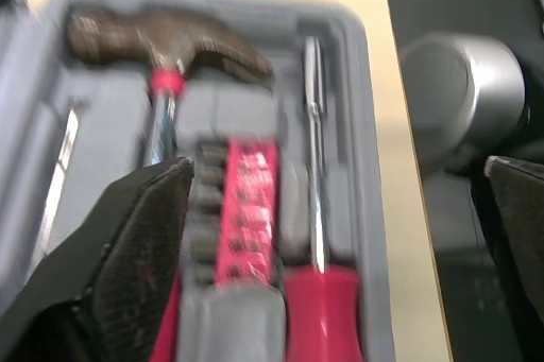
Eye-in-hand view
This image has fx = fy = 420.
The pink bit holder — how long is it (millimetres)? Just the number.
44
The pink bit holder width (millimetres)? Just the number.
17
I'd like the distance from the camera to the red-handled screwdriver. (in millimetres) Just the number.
111
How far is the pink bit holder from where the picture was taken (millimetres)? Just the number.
129
